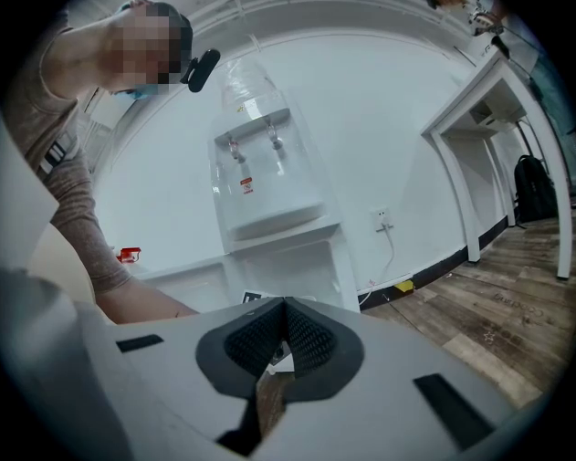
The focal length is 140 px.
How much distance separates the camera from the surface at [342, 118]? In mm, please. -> 569
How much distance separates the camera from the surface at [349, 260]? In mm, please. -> 319
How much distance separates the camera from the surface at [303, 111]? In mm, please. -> 603
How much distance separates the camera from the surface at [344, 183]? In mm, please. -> 560
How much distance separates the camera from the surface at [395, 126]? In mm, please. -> 521
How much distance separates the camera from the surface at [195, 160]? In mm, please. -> 702
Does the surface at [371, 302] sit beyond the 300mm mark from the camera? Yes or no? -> Yes
